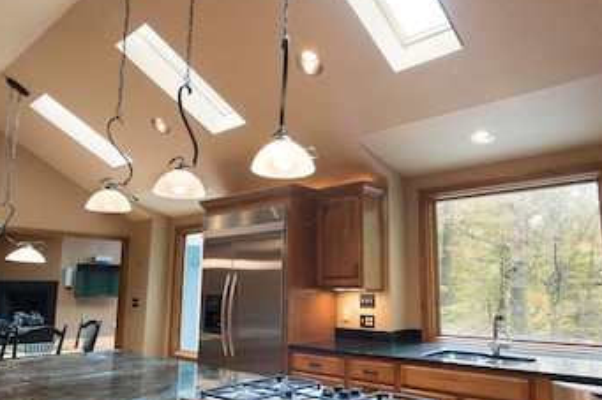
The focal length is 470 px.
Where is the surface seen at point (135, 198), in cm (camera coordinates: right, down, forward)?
(-209, -1, 627)

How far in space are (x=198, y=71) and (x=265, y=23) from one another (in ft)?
2.94

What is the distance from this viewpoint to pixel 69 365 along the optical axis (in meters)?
2.85

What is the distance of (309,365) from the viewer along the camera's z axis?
142 inches

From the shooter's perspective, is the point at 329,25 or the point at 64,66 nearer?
the point at 329,25

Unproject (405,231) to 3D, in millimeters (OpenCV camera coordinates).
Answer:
(935, 284, 4031)

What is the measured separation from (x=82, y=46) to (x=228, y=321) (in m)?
2.63

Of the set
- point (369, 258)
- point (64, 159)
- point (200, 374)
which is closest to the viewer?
point (200, 374)

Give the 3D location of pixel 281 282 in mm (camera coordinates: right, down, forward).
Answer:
(-137, 696, 3909)

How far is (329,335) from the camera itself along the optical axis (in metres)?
4.19

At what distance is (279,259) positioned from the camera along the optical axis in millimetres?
3972

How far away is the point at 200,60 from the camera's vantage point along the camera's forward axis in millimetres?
3615

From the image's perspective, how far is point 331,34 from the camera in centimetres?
288

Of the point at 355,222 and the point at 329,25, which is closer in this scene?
the point at 329,25

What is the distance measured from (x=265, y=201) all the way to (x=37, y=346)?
3.28 m

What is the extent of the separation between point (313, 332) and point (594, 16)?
3047 millimetres

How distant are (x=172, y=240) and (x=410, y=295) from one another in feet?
12.8

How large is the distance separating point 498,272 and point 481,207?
0.55 meters

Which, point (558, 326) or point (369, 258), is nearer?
point (558, 326)

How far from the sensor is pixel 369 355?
3.18 m

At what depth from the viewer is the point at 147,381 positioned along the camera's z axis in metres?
2.30

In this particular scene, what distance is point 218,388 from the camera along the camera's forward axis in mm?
1999

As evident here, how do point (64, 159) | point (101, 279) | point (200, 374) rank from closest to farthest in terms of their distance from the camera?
point (200, 374), point (64, 159), point (101, 279)
